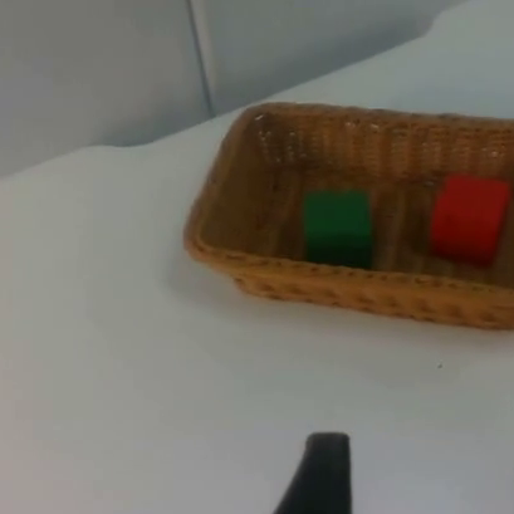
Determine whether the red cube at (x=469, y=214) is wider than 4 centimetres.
yes
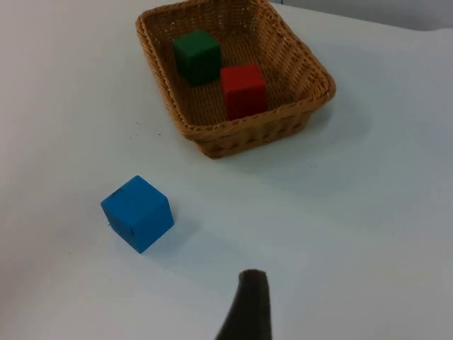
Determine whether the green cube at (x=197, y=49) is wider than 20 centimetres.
no
